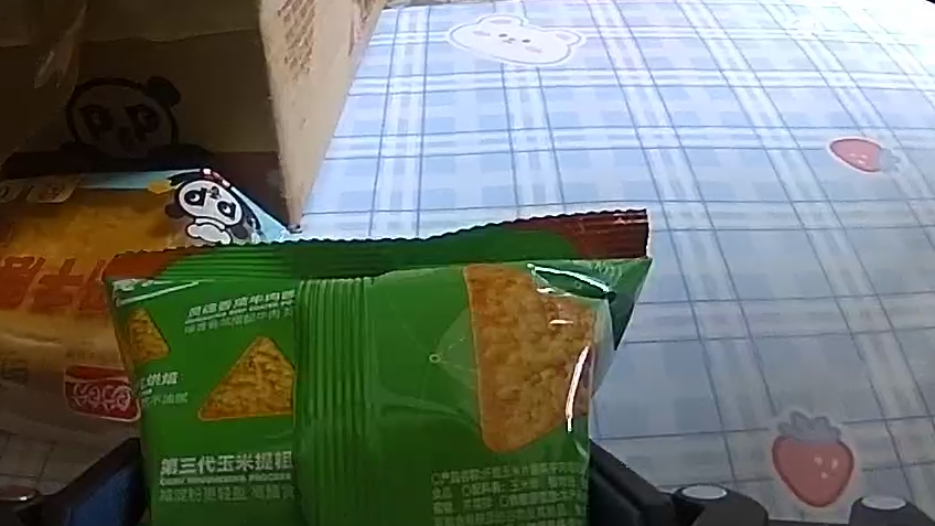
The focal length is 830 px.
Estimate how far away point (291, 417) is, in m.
0.12
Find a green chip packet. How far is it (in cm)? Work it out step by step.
Pixel: (364, 425)
Edge pixels: (144, 450), (587, 449)
Size in pixels = √((587 - 144)² + (450 - 449)²) = 443 px
Physical size ≈ 6.4 cm
Distance from the camera = focal length × physical size / size in pixels = 830 × 6.4 / 443 = 12.0 cm
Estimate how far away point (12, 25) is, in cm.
23.8
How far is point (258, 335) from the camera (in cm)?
12.2
